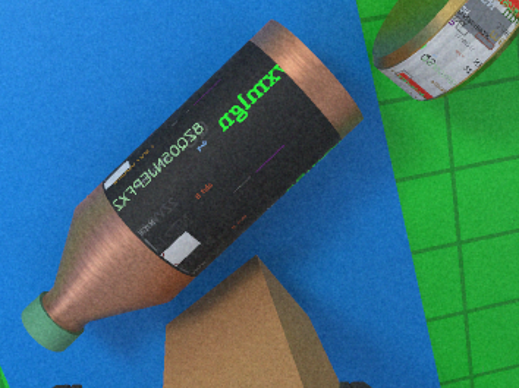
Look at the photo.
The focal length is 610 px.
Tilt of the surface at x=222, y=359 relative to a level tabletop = 90°
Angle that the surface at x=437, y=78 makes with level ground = 52°
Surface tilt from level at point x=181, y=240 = 14°
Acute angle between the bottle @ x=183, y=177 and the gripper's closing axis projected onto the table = 43°
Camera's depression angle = 74°
